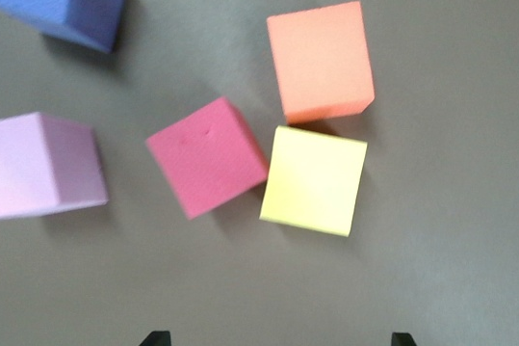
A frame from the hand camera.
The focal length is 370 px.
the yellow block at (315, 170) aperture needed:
5.8 cm
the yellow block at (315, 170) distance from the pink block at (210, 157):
6.9 cm
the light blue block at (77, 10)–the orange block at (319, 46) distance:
16.4 cm
